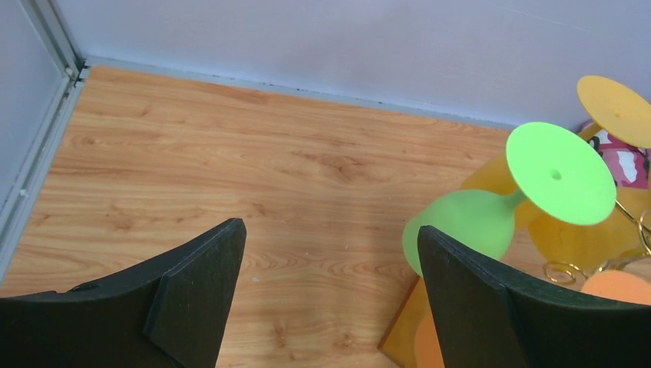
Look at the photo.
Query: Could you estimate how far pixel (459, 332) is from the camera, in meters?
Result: 0.101 m
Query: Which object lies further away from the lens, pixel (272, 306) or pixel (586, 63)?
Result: pixel (586, 63)
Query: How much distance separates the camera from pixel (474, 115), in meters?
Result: 0.755 m
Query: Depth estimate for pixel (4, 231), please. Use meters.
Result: 0.402 m
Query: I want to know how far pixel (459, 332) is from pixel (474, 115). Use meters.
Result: 0.745 m
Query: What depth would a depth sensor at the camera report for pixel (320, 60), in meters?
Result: 0.601 m
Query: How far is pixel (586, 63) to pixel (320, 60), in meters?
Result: 0.519 m
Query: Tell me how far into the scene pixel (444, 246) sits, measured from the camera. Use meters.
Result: 0.115 m
